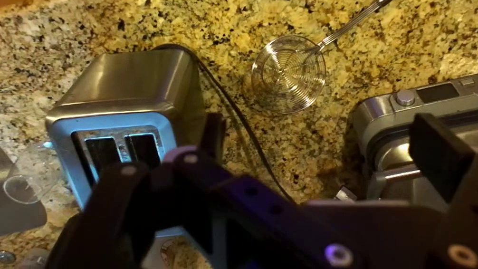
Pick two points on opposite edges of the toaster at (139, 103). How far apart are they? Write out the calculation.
Physical span ≈ 24.8 cm
Edge pixels: (56, 150), (198, 71)
Span in the image = √((198 − 56)² + (150 − 71)²) = 162 px
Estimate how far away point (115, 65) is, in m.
0.577
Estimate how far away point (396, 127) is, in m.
0.619
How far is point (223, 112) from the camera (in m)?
0.695
